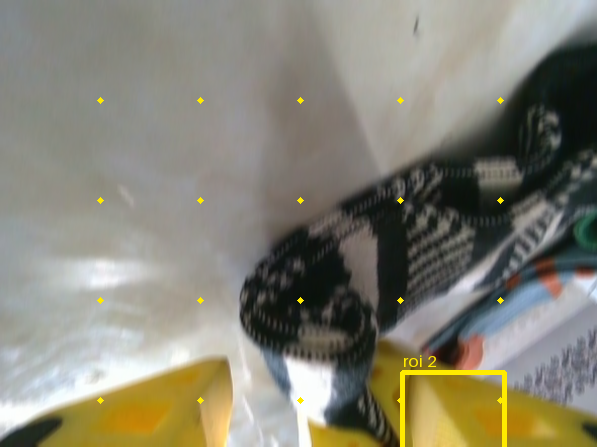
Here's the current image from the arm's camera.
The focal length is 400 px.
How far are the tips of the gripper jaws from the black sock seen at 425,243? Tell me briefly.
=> It measures 0.044 m.
